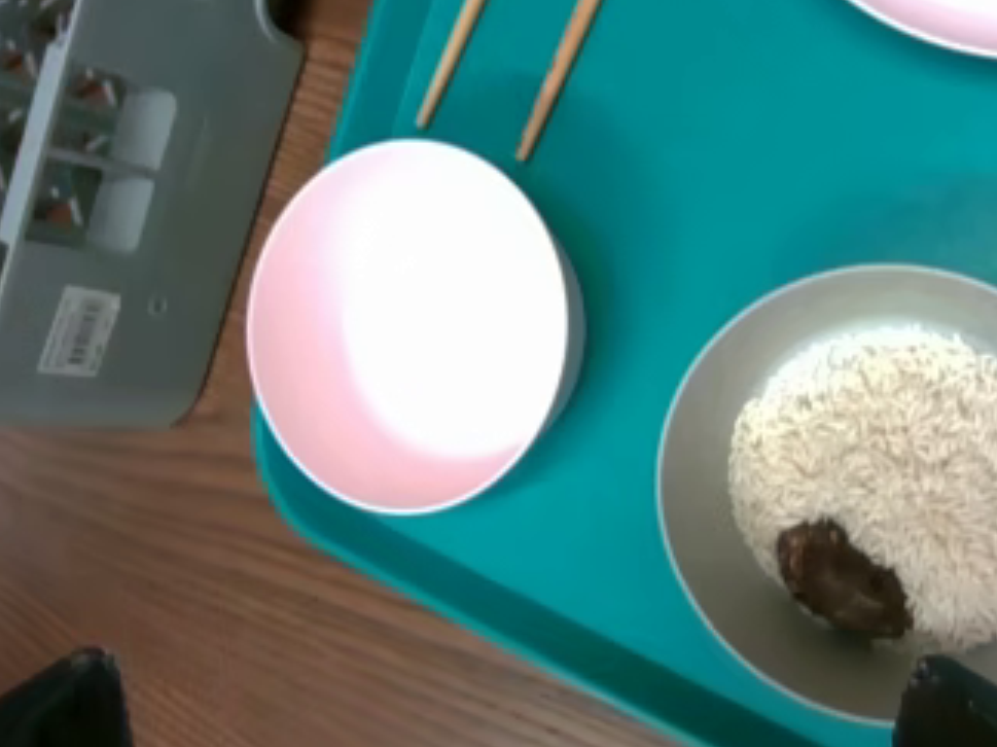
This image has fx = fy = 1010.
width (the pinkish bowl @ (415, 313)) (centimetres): 11.6
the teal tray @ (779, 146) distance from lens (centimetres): 31.7
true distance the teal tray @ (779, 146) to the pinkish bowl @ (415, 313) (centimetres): 13.7
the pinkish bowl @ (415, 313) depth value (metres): 0.360
